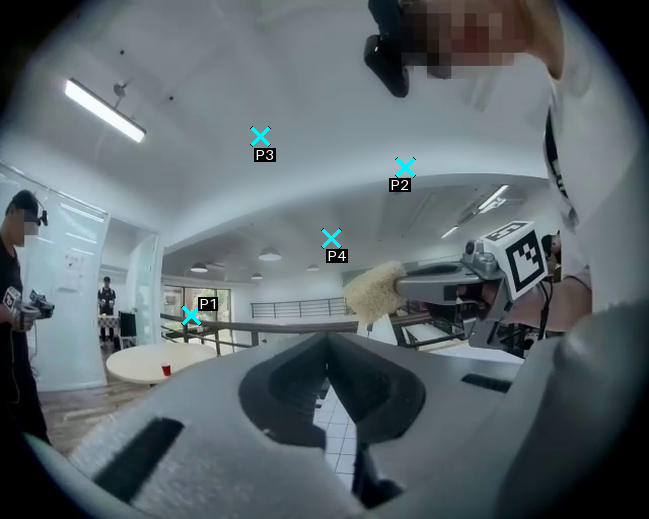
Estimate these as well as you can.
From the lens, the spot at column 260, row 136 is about 186 cm away.
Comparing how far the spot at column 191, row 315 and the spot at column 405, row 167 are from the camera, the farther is the spot at column 191, row 315.
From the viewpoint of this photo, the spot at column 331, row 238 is 665 cm away.
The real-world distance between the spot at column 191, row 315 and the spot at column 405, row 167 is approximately 777 cm.
